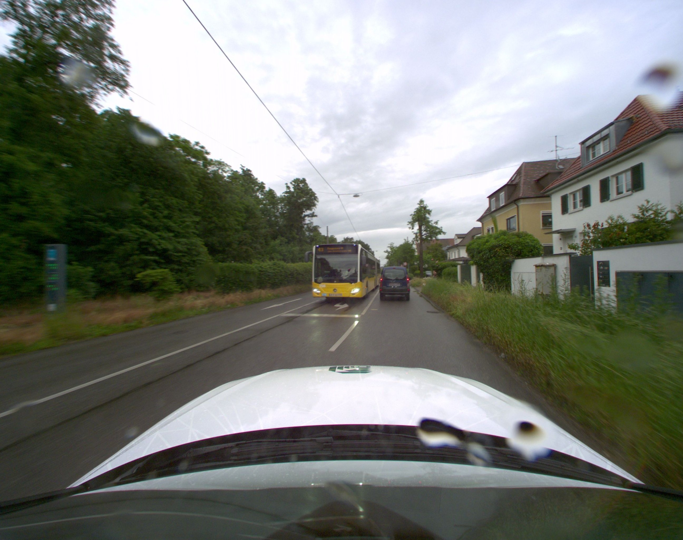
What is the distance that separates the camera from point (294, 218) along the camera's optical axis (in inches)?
1451

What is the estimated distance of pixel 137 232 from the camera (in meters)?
13.6

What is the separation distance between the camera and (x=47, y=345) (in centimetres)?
561

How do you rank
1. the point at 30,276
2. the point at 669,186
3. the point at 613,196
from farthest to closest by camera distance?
the point at 613,196, the point at 669,186, the point at 30,276

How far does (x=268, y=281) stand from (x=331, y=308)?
7865 mm

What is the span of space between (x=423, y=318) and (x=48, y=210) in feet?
47.1

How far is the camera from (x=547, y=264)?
9385mm

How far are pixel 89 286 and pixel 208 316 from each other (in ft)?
22.0

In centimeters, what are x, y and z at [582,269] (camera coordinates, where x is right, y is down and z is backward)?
(752, 4, -815)

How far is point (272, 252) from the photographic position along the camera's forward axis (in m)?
31.9

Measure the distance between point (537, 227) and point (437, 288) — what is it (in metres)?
18.6

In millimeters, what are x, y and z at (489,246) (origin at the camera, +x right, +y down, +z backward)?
(7443, -1099, -13237)

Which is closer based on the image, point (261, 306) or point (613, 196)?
point (261, 306)

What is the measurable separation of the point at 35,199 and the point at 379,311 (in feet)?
43.0

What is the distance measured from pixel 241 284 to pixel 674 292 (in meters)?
15.0

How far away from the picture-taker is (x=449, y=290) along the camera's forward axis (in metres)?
10.2

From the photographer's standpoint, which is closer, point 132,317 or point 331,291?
point 132,317

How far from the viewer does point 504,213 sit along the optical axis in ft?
90.8

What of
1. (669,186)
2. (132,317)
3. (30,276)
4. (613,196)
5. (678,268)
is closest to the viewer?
(678,268)

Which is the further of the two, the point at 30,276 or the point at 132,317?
the point at 30,276

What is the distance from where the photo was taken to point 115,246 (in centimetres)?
1290

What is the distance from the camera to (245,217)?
29.2 meters

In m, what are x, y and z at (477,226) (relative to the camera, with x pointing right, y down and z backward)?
(26.91, -8.44, -52.36)
